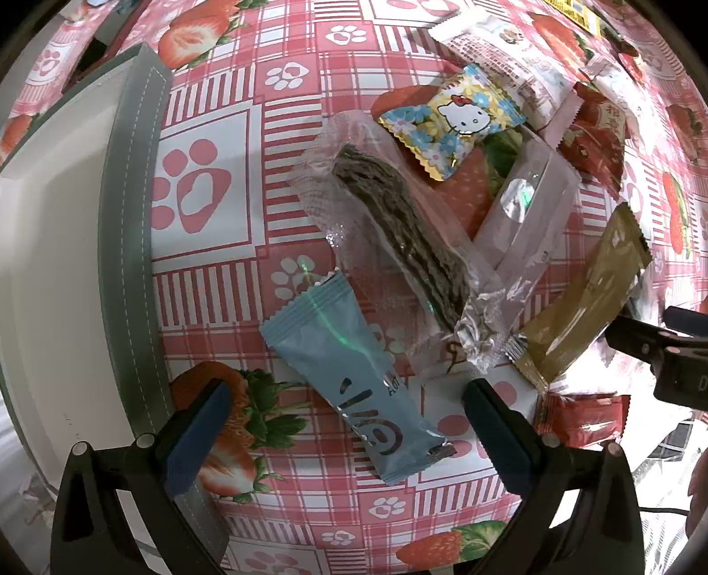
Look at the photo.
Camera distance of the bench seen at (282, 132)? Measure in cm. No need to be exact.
10 cm
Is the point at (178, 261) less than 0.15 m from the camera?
Yep
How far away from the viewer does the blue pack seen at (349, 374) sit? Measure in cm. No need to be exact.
10 cm
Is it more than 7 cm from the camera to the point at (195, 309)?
Yep
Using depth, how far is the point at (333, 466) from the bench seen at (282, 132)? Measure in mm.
152 mm
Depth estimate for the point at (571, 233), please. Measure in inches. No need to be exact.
4 in
